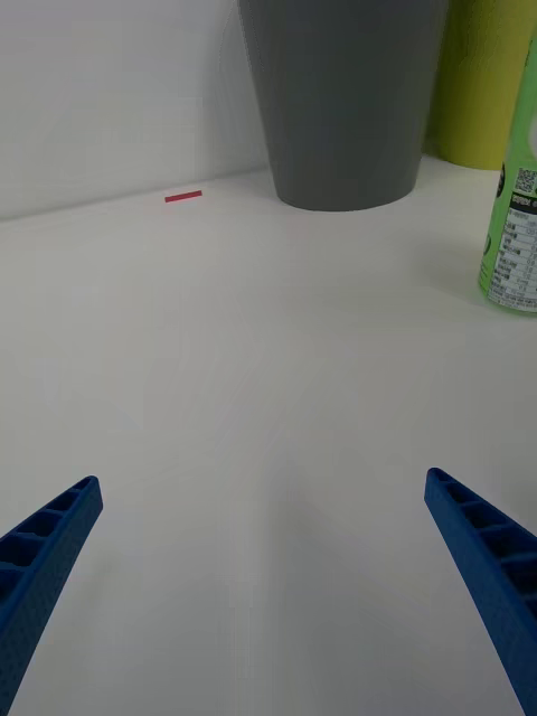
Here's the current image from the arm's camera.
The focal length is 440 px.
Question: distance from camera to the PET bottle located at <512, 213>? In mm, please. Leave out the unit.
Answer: 255

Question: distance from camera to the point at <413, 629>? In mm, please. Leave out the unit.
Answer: 146

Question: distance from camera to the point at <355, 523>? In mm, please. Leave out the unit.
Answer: 181

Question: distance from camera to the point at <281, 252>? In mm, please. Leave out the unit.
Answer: 394

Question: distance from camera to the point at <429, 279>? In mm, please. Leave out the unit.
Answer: 328

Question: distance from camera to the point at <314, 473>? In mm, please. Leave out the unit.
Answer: 204

